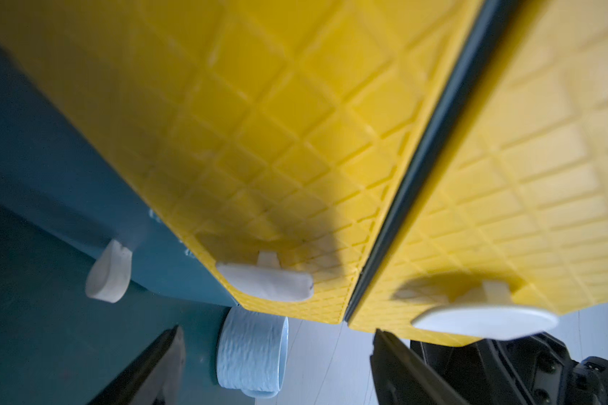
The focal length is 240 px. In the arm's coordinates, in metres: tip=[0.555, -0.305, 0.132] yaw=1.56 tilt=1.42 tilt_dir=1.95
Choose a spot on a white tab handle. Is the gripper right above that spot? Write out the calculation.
White tab handle: at (266, 285)
Where the gripper would land: (36, 320)
Error right in the image ≈ 0.000 m
Error up in the image ≈ 0.023 m
Image right, in the arm's axes = (cos(yaw), sin(yaw)) = (cos(1.56), sin(1.56)) = (0.011, 1.000)
Image up, in the arm's axes = (-sin(yaw), cos(yaw)) = (-1.000, 0.011)
Move = error right * image right + error up * image up = 0.000 * (0.011, 1.000) + 0.023 * (-1.000, 0.011) = (-0.023, 0.000) m
New position = tip + move = (0.555, -0.305) + (-0.023, 0.000) = (0.532, -0.305) m
Length of the move = sqrt((-0.023)^2 + 0.000^2) = 0.023 m
Lined up (within 0.02 m)? 0.023 >= 0.02, so no
